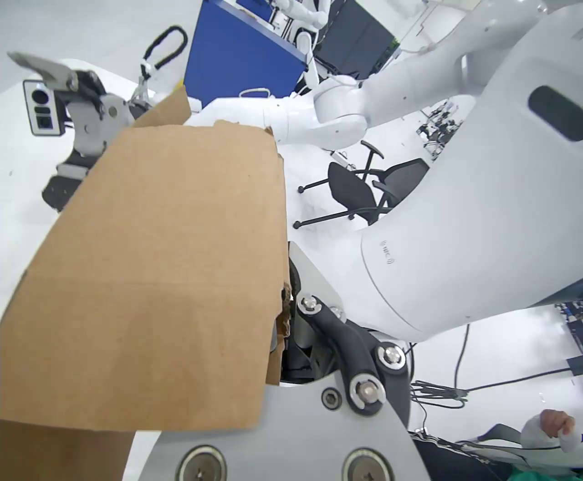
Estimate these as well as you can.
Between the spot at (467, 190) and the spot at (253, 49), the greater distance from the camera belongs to the spot at (253, 49).
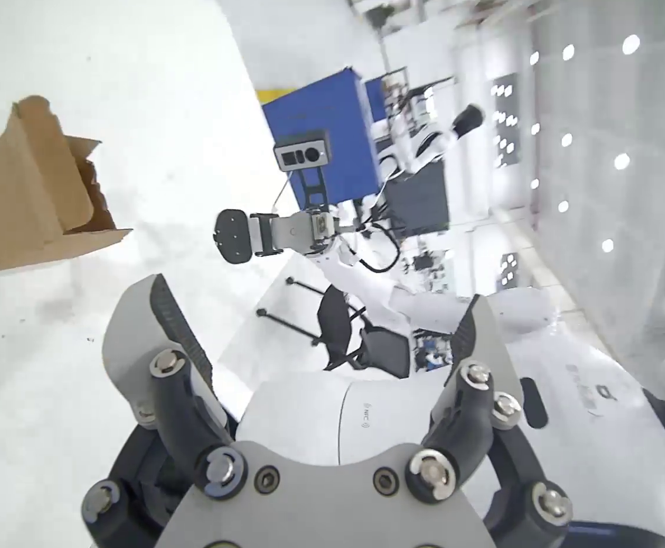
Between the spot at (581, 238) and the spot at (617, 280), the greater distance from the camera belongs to the spot at (581, 238).
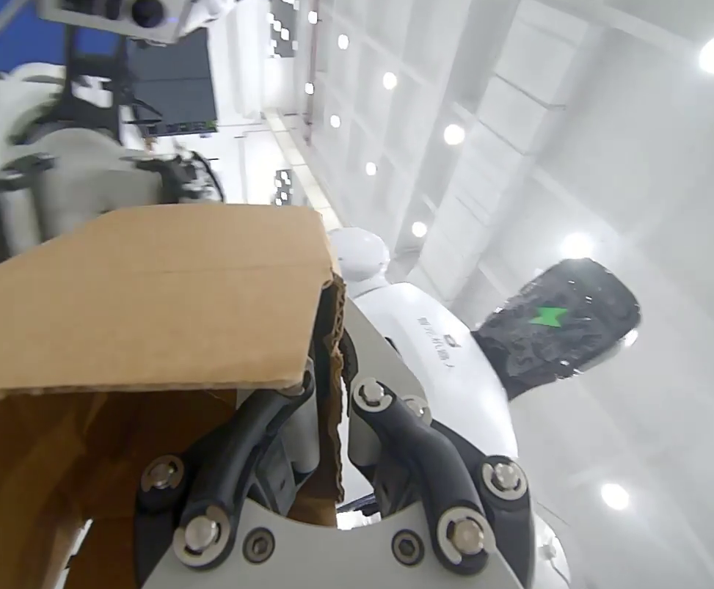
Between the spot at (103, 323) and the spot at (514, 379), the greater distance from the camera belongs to the spot at (514, 379).
